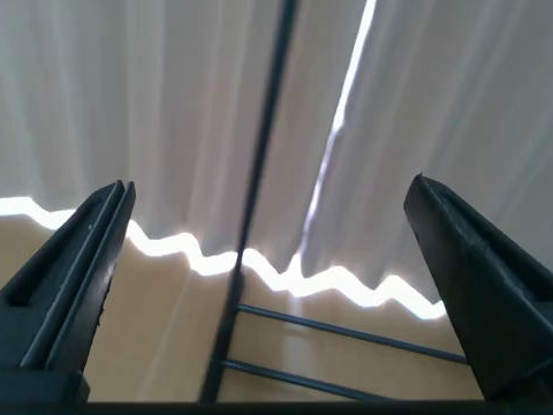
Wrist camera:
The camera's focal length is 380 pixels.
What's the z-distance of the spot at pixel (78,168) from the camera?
94.5 centimeters.
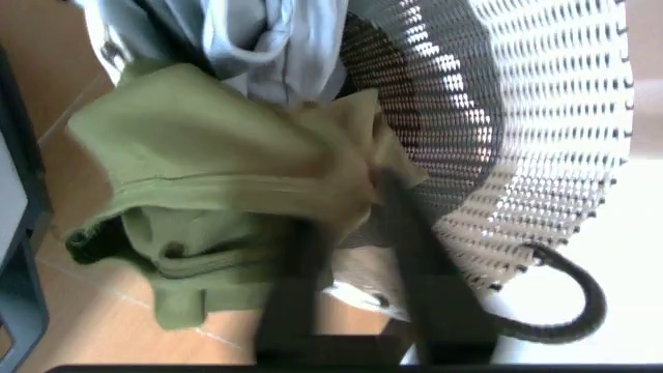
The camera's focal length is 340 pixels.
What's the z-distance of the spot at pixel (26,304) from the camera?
33.7 centimeters.
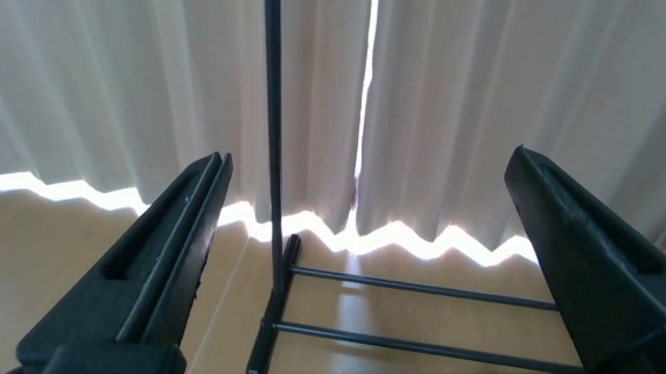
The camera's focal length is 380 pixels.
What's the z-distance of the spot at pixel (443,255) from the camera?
106.2 centimeters.
